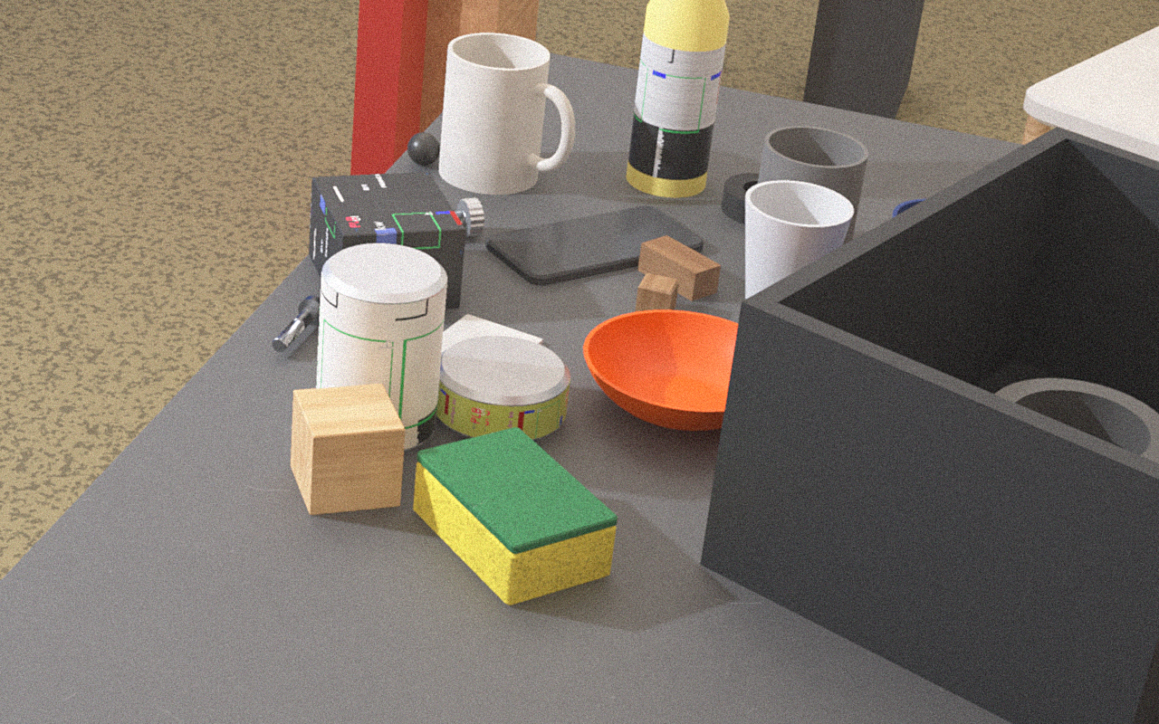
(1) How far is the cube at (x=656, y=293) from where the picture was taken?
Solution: Approx. 4.7 feet
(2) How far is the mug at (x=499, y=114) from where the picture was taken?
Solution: Approx. 5.1 feet
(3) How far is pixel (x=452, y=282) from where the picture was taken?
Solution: Approx. 4.6 feet
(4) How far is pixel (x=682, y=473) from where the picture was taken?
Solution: Approx. 4.1 feet
